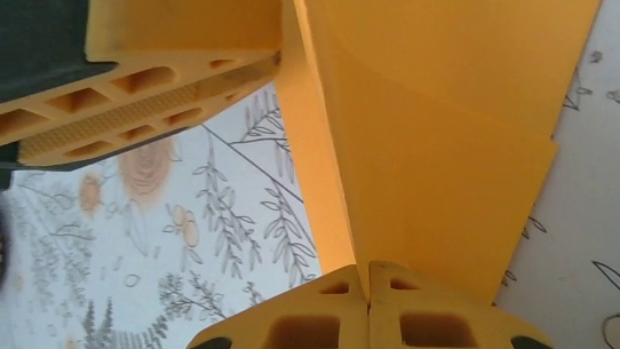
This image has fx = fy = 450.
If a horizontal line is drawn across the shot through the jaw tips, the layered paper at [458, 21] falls above it.
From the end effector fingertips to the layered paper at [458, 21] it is 2.4 in.
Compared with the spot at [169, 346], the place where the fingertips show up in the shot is higher.
